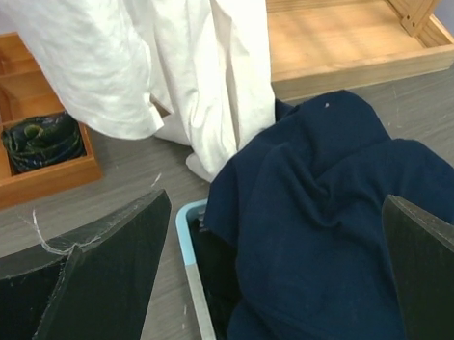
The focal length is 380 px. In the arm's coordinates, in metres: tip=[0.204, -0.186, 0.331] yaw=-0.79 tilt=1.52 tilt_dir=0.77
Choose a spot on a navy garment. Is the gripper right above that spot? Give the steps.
Navy garment: pixel (296, 200)
Spot straight below the gripper: (238, 322)
Offset right in the image ≈ 0.039 m
Offset up in the image ≈ 0.084 m
Image right, in the arm's axes = (cos(yaw), sin(yaw)) = (cos(-0.79), sin(-0.79)) = (0.704, -0.710)
Image up, in the arm's axes = (-sin(yaw), cos(yaw)) = (0.710, 0.704)
Move = offset right * image right + offset up * image up = 0.039 * (0.704, -0.710) + 0.084 * (0.710, 0.704) = (0.087, 0.031) m
New position = tip + move = (0.204, -0.186) + (0.087, 0.031) = (0.291, -0.155) m
Distance to move = sqrt(0.087^2 + 0.031^2) = 0.092 m
Lined up (within 0.02 m)? 0.092 >= 0.02, so no
